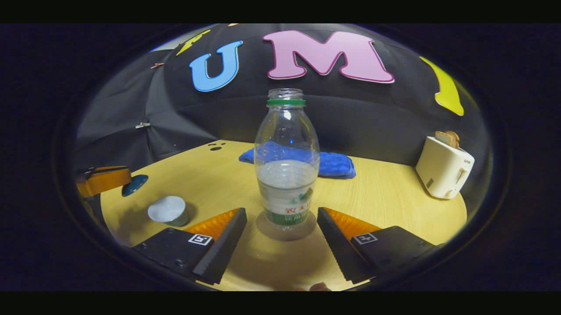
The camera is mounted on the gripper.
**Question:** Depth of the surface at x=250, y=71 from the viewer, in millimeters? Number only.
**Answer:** 360

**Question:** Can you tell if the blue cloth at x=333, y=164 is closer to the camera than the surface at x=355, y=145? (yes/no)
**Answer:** yes

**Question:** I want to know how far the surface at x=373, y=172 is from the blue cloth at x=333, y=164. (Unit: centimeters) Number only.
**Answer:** 15.2

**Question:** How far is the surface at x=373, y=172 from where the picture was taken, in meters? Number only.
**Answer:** 0.344

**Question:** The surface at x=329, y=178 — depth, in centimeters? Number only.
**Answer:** 33.2

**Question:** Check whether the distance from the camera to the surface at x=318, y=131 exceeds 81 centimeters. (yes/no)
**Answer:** no

